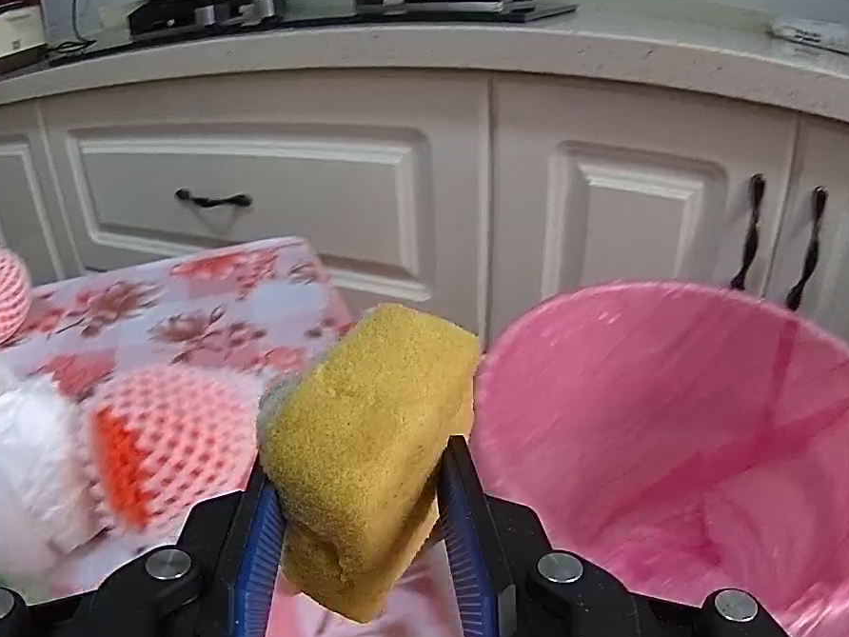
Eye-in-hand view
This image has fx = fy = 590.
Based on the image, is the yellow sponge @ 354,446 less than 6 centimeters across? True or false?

true

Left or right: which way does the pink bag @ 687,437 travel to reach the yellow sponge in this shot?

left

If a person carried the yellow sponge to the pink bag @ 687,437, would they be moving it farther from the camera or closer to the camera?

farther

